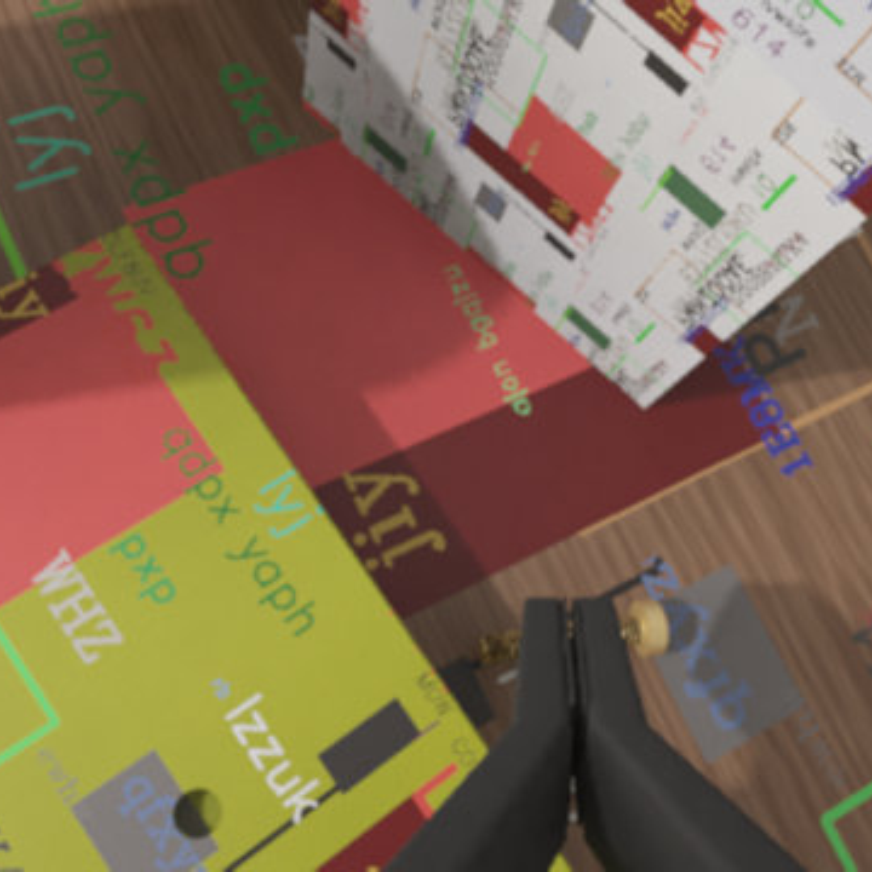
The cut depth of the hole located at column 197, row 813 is 0.5 cm.
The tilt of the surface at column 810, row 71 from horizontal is 0°.
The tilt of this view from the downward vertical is 18°.
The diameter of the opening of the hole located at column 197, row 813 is 0.8 cm.
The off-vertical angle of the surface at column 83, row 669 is 90°.
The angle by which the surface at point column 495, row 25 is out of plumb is 0°.
